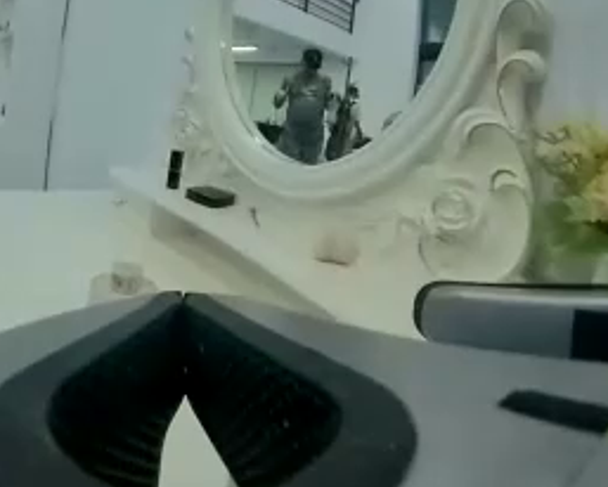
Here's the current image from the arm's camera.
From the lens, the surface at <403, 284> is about 43.7 cm away.
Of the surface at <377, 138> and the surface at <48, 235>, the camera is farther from the surface at <48, 235>.
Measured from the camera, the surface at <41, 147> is 142.6 cm away.
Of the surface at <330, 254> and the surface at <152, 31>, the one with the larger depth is the surface at <152, 31>.
